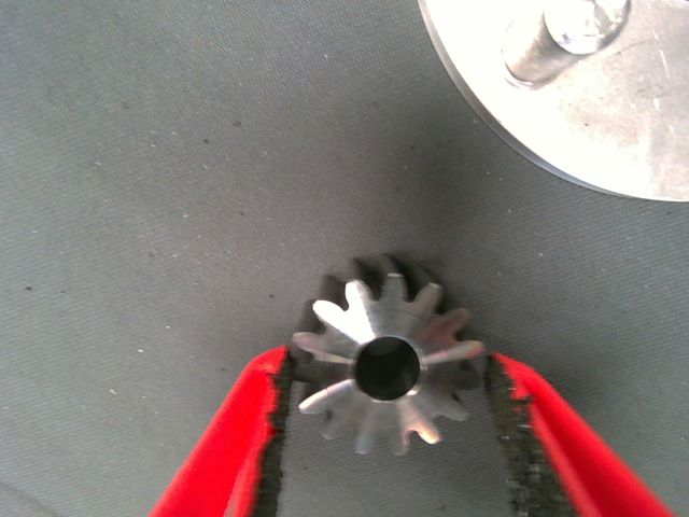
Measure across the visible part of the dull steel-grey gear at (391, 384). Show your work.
True size ≈ 3.7 cm
Endpoints: (382, 285), (398, 454)
Size in pixels = √((398 - 382)² + (454 - 285)²) = 170 px
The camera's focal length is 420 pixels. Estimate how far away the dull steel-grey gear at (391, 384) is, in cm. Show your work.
Distance = focal length × true size / size in pixels = 420 × 3.7 / 170 = 9.1 cm
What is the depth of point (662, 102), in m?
0.10
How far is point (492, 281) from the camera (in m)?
0.11
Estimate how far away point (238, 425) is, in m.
0.07
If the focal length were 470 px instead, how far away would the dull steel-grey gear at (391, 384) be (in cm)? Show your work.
Distance = focal length × true size / size in pixels = 470 × 3.7 / 170 = 10.2 cm
